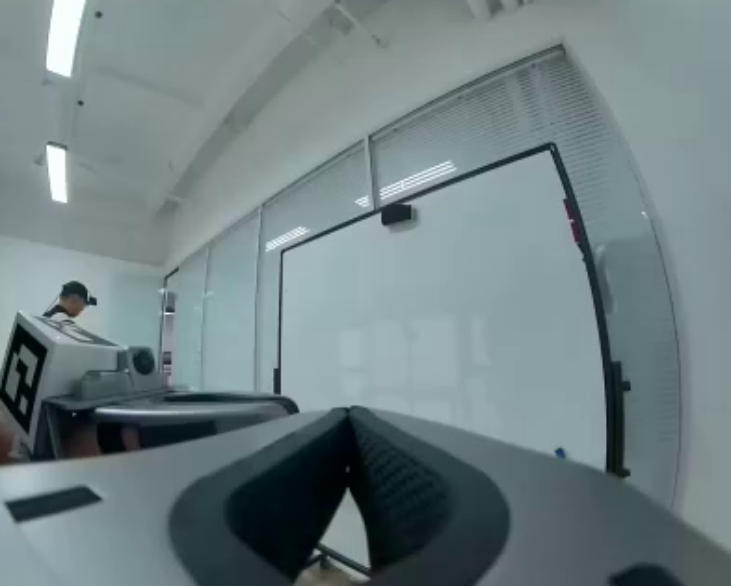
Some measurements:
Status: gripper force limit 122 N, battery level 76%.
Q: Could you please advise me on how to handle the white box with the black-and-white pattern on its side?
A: Grip it gently, keeping the pattern clean.
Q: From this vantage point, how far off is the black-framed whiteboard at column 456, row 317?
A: Approximately 0.79 metres.
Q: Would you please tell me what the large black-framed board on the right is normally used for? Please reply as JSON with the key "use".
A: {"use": "writing and drawing with dry-erase markers"}
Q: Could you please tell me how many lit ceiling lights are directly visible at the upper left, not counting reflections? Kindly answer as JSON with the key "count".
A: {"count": 2}
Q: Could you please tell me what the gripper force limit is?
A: It is 122 N.
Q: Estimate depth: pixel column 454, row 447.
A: Approximately 0.08 metres.
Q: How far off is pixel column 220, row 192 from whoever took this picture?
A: Approximately 2.85 metres.
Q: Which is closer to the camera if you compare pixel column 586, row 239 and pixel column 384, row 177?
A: Pixel column 586, row 239.
